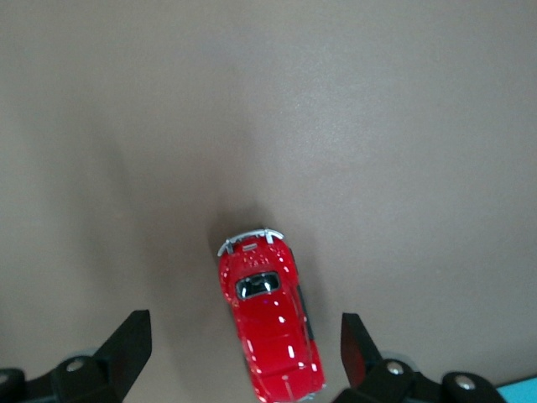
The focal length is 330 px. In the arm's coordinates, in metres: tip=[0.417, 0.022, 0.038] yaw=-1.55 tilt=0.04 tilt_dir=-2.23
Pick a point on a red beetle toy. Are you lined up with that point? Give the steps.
Red beetle toy: at (268, 323)
Where the gripper would land: (249, 310)
Offset right in the image ≈ 0.010 m
Offset up in the image ≈ -0.008 m
Image right, in the arm's axes = (cos(yaw), sin(yaw)) = (cos(-1.55), sin(-1.55)) = (0.021, -1.000)
Image up, in the arm's axes = (-sin(yaw), cos(yaw)) = (1.000, 0.021)
Move = offset right · image right + offset up · image up = 0.010 · (0.021, -1.000) + (-0.008) · (1.000, 0.021) = (-0.008, -0.010) m
Target = tip + move = (0.417, 0.022) + (-0.008, -0.010) = (0.409, 0.012) m
Length of the move = √((-0.008)² + (-0.010)²) = 0.013 m
Lined up (within 0.02 m)? 0.013 < 0.02, so yes
